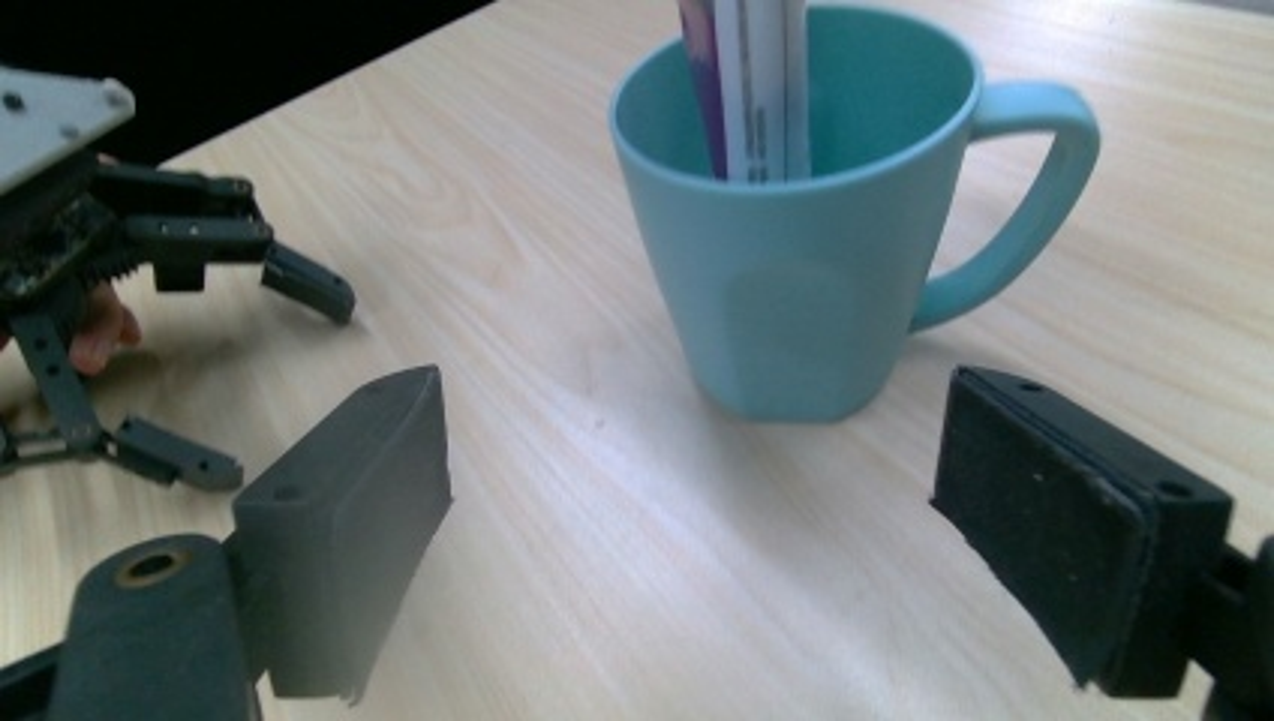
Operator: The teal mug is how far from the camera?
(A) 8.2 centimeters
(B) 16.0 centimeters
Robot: (B) 16.0 centimeters
